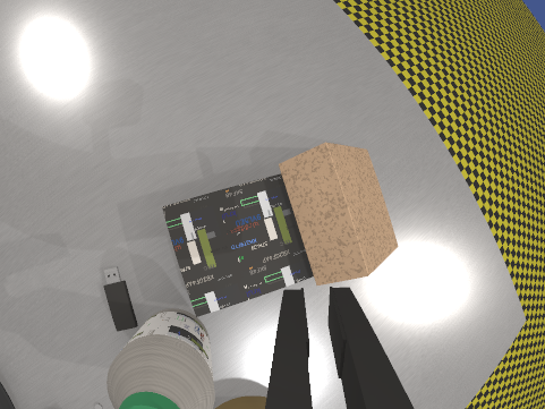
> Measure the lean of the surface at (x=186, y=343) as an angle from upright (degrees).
1°.
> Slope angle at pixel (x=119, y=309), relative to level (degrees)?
0°.
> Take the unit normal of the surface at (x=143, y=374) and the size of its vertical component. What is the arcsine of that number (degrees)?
30°.
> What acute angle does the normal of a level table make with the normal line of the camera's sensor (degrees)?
16°.
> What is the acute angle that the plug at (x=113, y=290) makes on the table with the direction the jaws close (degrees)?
77°.
